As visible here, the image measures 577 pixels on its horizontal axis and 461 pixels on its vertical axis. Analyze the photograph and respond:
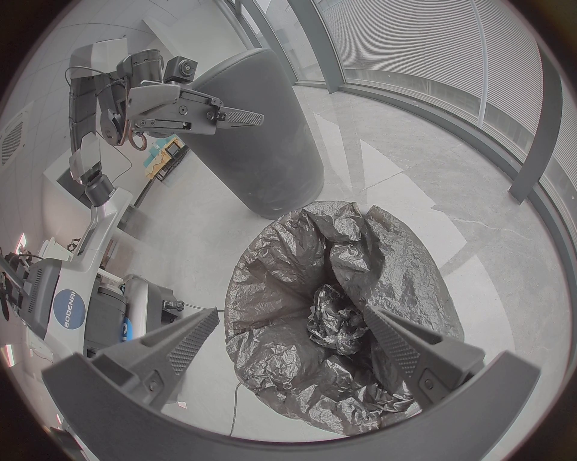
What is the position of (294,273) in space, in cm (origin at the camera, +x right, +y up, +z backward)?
(0.9, -5.8, -21.3)

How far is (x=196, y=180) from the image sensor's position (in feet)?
4.126

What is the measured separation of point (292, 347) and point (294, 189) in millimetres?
378

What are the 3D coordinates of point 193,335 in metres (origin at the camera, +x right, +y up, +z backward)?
(-0.047, -0.052, -0.061)

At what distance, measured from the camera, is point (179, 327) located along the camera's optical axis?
0.058 metres

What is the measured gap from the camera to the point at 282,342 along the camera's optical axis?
0.516 feet

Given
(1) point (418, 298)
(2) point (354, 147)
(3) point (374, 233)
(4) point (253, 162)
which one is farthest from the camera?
(2) point (354, 147)

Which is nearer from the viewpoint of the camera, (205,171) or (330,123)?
(330,123)

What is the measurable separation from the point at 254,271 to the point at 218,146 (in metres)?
0.280

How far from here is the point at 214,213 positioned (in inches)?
31.42

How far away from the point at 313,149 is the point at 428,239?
1.278 ft

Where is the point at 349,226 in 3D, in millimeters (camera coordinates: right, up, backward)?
(62, 6, -151)

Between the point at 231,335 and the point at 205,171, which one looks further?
the point at 205,171

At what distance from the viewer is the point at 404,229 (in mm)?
128

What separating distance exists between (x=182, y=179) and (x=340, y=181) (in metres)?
1.856

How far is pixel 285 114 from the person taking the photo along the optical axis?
292mm

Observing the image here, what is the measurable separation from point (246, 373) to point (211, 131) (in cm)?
28.3

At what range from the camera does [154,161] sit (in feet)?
6.886

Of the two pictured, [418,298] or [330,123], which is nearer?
[418,298]

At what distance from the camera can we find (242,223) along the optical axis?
0.644 meters

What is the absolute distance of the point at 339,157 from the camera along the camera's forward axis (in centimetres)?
59.0

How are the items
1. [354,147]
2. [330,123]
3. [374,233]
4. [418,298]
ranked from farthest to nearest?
[330,123], [354,147], [374,233], [418,298]

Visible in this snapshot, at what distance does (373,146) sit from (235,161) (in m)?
0.549
